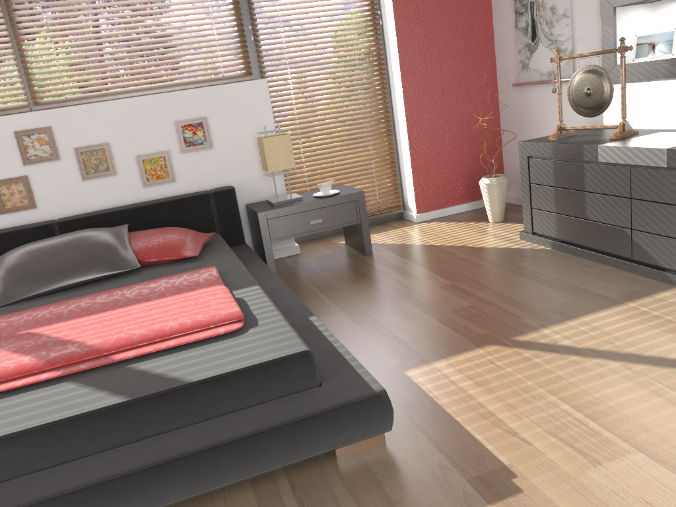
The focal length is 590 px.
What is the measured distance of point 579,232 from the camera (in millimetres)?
3162

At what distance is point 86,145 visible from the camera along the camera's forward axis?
356 centimetres

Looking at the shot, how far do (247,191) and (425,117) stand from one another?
57.3 inches

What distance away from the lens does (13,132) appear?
3416mm

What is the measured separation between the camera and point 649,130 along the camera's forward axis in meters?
3.13

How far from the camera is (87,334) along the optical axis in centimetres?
208

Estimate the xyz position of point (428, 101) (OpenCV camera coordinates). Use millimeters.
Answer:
(672, -1122, 4334)

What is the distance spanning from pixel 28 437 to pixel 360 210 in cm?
251

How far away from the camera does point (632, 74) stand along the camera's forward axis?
10.7 ft

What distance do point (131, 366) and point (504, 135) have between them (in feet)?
11.7

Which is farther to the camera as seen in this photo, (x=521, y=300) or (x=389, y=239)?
(x=389, y=239)

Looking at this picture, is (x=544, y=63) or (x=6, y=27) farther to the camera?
(x=544, y=63)

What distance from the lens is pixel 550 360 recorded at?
2139 mm

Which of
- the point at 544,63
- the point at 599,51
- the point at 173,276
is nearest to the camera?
the point at 173,276

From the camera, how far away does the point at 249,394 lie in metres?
1.75

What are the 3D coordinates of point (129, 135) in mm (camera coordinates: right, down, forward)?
(-1293, -729, 3622)

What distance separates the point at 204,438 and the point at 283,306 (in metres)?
0.99

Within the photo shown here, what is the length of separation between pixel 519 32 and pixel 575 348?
271 centimetres

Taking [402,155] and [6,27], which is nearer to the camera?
[6,27]

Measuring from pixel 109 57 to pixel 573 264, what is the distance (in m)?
3.07

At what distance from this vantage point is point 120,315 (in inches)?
87.3

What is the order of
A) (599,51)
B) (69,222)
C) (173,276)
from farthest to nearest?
1. (69,222)
2. (599,51)
3. (173,276)

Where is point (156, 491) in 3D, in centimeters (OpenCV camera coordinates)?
(-48, 63, 155)
